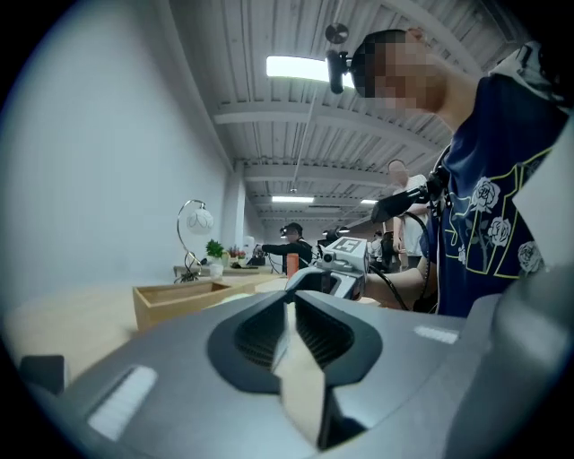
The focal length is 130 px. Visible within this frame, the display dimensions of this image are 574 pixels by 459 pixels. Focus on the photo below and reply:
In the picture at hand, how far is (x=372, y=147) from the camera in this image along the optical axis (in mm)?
2244

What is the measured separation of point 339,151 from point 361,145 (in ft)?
1.547

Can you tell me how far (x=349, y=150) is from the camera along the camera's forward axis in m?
2.415

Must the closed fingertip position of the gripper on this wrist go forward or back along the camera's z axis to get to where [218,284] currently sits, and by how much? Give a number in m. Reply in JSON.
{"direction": "forward", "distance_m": 0.214}

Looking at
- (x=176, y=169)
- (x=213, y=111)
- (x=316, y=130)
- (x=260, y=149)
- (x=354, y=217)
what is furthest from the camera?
(x=354, y=217)

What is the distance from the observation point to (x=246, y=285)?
308mm

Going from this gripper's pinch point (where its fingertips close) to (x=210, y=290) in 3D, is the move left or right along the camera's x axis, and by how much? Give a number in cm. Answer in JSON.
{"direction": "left", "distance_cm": 22.0}

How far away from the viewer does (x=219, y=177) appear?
2.114 meters

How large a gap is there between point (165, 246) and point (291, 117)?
7.007 feet

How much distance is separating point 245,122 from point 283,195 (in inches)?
90.08

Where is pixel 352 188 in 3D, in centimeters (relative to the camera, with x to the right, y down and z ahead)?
(195.9, -121.2, 385.8)

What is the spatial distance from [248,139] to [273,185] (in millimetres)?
1666

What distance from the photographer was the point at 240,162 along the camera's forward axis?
264.0cm

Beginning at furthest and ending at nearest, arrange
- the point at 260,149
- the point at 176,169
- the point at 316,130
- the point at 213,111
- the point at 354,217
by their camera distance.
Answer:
the point at 354,217 → the point at 260,149 → the point at 316,130 → the point at 213,111 → the point at 176,169

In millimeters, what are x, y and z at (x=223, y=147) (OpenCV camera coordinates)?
(-1057, -1320, 1898)

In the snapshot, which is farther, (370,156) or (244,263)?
(370,156)

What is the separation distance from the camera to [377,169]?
298.7 cm

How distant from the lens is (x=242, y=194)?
8.825ft

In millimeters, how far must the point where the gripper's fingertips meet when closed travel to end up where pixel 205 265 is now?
1472

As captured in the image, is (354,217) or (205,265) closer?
(205,265)

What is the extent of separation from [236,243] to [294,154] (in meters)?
2.130

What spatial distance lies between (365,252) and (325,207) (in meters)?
4.536

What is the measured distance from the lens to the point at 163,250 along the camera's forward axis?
0.977 metres

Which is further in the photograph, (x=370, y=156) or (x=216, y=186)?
(x=370, y=156)

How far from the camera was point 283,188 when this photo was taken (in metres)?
3.942

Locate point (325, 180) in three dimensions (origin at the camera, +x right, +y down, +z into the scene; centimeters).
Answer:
(86.7, -112.1, 303.9)

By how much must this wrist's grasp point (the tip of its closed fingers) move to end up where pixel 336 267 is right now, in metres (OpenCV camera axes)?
(0.092, 0.029, 0.155)
